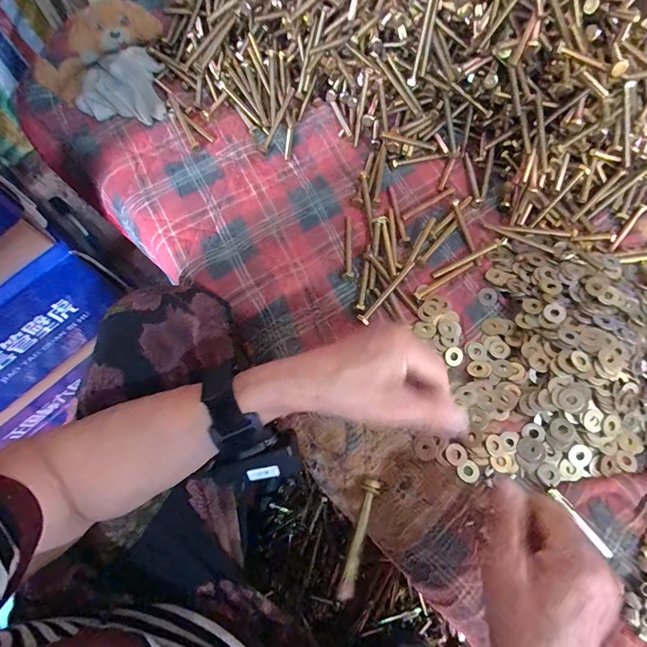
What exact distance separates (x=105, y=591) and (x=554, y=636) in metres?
0.33

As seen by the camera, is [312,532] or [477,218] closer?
[477,218]

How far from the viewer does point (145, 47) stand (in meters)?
0.47

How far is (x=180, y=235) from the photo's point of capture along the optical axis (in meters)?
0.42

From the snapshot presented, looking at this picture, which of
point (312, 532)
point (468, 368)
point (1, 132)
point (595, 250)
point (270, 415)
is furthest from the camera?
point (1, 132)

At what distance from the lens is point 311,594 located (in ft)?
1.79

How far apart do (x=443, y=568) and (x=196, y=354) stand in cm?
27.3

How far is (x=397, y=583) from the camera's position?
60.3 centimetres

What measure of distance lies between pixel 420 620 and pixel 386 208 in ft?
2.19

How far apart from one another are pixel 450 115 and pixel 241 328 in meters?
0.36

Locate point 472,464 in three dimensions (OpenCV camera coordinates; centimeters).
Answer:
(13.5, 12.8, 33.3)

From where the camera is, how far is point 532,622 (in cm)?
20.3

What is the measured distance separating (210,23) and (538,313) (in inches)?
19.95

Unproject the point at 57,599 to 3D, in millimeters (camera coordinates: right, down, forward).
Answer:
(-208, 216, 285)

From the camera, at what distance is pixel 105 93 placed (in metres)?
0.46

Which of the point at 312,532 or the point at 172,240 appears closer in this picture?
the point at 172,240

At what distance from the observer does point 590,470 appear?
0.33m

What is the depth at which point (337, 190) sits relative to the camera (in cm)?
45.8

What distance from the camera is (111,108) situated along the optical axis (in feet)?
1.53

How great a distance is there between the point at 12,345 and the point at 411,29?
632mm

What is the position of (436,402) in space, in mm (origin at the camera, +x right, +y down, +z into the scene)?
(81, 56, 264)

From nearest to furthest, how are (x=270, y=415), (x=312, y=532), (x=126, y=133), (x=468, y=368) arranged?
(x=270, y=415), (x=468, y=368), (x=126, y=133), (x=312, y=532)

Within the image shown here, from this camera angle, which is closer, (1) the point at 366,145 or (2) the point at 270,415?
(2) the point at 270,415
